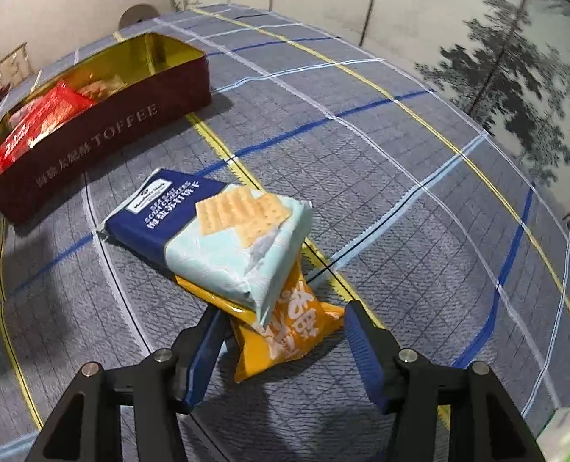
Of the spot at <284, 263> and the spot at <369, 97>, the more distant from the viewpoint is the spot at <369, 97>.
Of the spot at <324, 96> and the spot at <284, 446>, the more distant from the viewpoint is the spot at <324, 96>.
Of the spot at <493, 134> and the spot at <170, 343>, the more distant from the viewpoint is the spot at <493, 134>.
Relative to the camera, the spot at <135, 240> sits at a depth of 11.7 cm.
